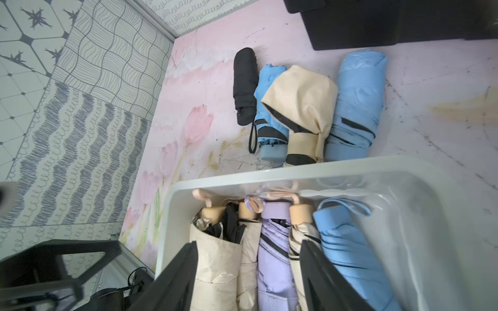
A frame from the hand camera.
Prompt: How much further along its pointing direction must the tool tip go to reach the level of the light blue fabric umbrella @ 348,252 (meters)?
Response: 0.07m

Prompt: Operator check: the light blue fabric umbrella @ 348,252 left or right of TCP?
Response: right

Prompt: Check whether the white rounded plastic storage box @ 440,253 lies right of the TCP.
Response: yes

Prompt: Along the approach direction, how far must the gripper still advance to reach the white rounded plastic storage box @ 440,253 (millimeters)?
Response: 21mm

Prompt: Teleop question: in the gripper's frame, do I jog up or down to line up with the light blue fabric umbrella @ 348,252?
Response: down

